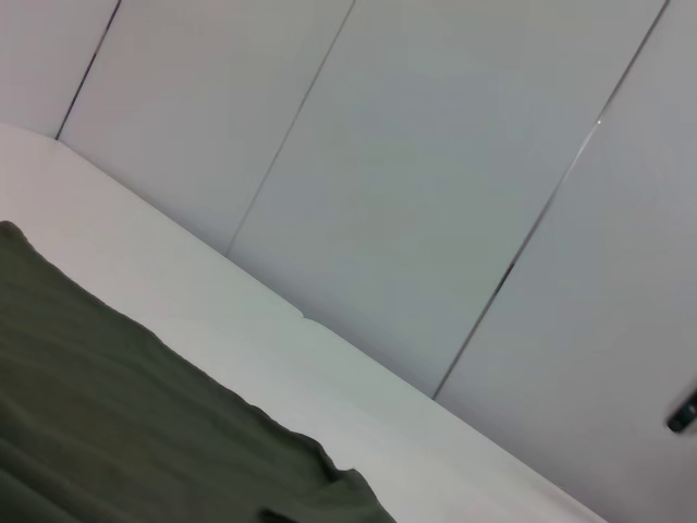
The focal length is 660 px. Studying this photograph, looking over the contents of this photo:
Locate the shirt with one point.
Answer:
(109, 425)

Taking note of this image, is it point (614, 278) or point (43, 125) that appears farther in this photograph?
point (43, 125)

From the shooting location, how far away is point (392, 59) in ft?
3.06

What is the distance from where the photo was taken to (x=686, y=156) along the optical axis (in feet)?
2.57

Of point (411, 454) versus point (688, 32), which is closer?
point (411, 454)

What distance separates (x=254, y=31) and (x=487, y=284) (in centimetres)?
52.4

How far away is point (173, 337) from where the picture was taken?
0.60 metres

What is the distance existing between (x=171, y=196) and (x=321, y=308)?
1.039 ft

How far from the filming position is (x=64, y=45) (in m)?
1.06

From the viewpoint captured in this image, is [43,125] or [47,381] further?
[43,125]

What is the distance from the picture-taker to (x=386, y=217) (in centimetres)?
92.2

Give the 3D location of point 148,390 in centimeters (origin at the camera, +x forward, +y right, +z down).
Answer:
(47.1, -13.6, 8.8)

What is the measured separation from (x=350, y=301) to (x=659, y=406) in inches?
16.00

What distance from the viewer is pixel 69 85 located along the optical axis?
1108mm

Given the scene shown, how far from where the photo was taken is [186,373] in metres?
0.52

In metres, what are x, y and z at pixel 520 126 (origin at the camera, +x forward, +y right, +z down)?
(0.859, 0.230, -0.180)

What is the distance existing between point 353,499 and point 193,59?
2.674 feet

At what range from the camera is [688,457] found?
2.515 ft
